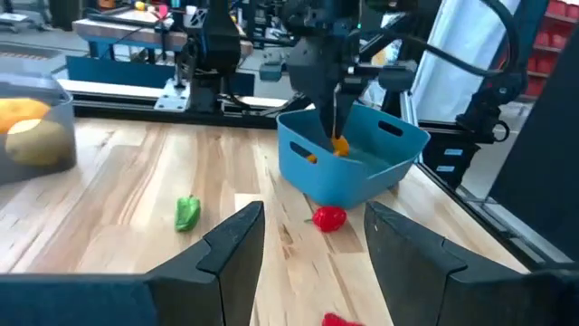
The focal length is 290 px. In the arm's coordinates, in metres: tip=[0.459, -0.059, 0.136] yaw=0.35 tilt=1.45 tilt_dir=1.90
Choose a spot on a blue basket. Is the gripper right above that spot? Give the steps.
Blue basket: pixel (340, 181)
Going straight down, the gripper lands: below the image
Error right in the image ≈ 0.057 m
Error up in the image ≈ 0.193 m
Image right, in the arm's axes = (cos(yaw), sin(yaw)) = (cos(0.35), sin(0.35)) = (0.939, 0.343)
Image up, in the arm's axes = (-sin(yaw), cos(yaw)) = (-0.343, 0.939)
Move = error right * image right + error up * image up = 0.057 * (0.939, 0.343) + 0.193 * (-0.343, 0.939) = (-0.013, 0.201) m
Target = tip + move = (0.459, -0.059) + (-0.013, 0.201) = (0.446, 0.142) m
Length of the move = sqrt((-0.013)^2 + 0.201^2) = 0.201 m
Lined up (within 0.02 m)? 0.201 >= 0.02, so no
